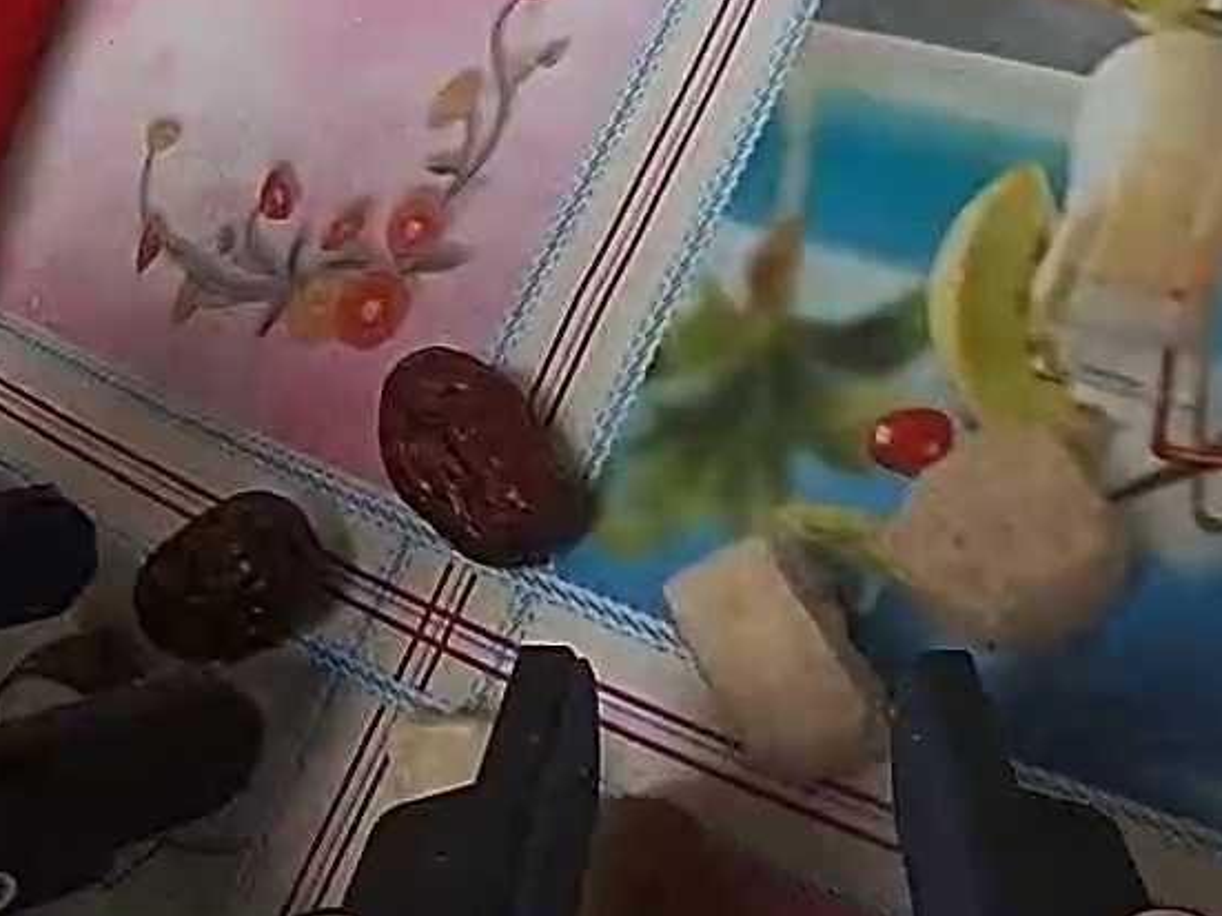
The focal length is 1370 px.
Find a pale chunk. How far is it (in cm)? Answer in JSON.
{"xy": [772, 648], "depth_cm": 12.9}
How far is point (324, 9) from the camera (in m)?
0.213
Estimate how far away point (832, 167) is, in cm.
17.5
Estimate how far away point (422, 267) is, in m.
0.186
